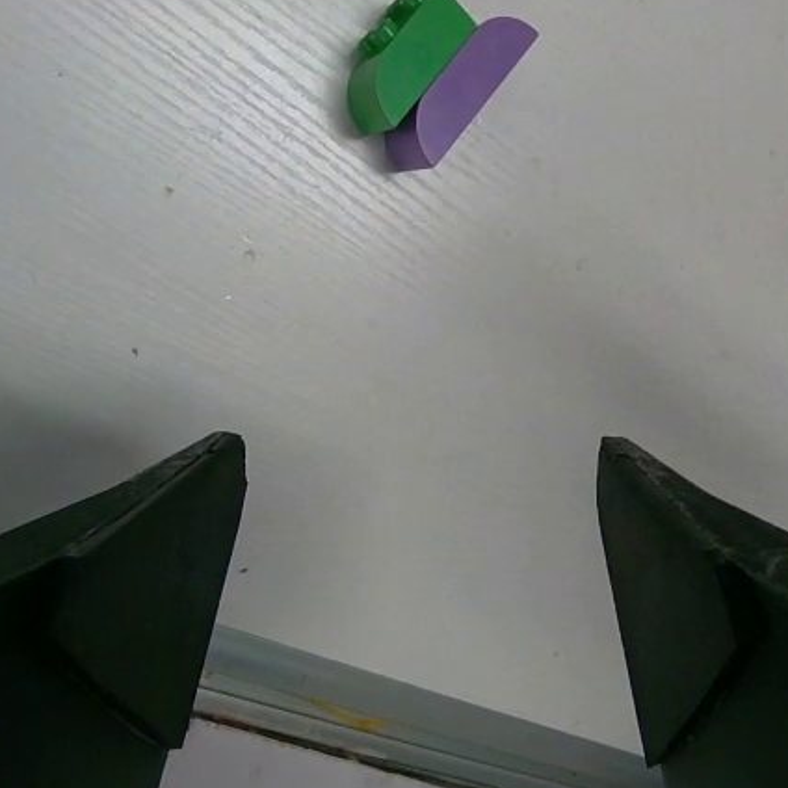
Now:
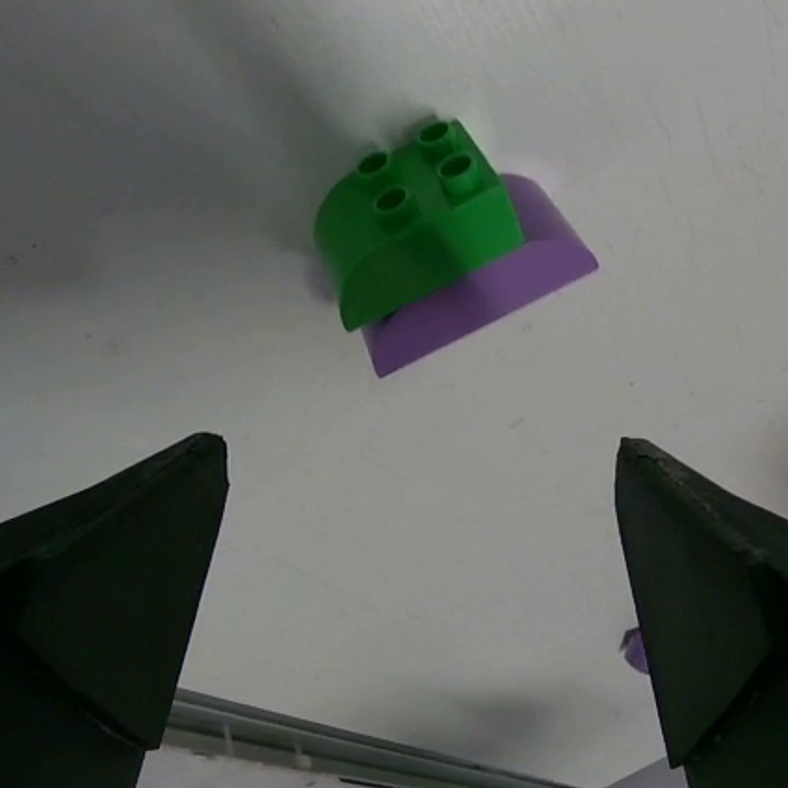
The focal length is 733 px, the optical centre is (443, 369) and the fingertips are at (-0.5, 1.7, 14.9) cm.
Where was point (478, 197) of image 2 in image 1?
[426, 1]
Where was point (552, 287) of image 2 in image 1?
[515, 59]
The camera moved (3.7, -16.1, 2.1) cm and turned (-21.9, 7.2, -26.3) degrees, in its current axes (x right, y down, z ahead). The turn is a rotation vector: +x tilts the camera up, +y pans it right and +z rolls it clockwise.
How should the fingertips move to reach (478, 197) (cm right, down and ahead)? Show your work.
Match in image 1: (426, 1)
Lens distortion: small
Without the rotation = (426, 1) rotated by (21.9, -7.2, 26.3) degrees = (613, -423)
Shift in y = -423 - 197 = -620 px
Pixels from centre = -423 - 369 = -792 px
Depth = (focal length * move down - pixels from centre * move ahead) / shift = (733 * (-16.1) - (-792) * 2.1) / (-620) = (-11801.3 - (-1663.2)) / (-620) = -10138.1 / (-620) = 16.4 cm
Right of the camera = (x - centre x) * depth / focal length = (478 - 443) * 16.4 / 733 = 0.8 cm
Down from the camera = (y - centre y) * depth / focal length = (197 - 369) * 16.4 / 733 = -3.8 cm
From the fingertips = (right, down, depth) - fingertips = (0.8, -3.8, 16.4) - (-0.5, 1.7, 14.9) = (1.3, -5.5, 1.5) cm
Between the fingers? no
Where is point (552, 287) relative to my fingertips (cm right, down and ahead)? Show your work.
Match in image 1: (515, 59)
Lens distortion: small
Without the rotation = (515, 59) rotated by (21.9, -7.2, 26.3) degrees = (669, -268)
Shift in y = -268 - 287 = -555 px
Pixels from centre = -268 - 369 = -637 px
Depth = (focal length * move down - pixels from centre * move ahead) / shift = (733 * (-16.1) - (-637) * 2.1) / (-555) = (-11801.3 - (-1337.7)) / (-555) = -10463.6 / (-555) = 18.9 cm
Right of the camera = (x - centre x) * depth / focal length = (552 - 443) * 18.9 / 733 = 2.8 cm
Down from the camera = (y - centre y) * depth / focal length = (287 - 369) * 18.9 / 733 = -2.1 cm
From the fingertips = (right, down, depth) - fingertips = (2.8, -2.1, 18.9) - (-0.5, 1.7, 14.9) = (3.3, -3.8, 4.0) cm
Between the fingers? no
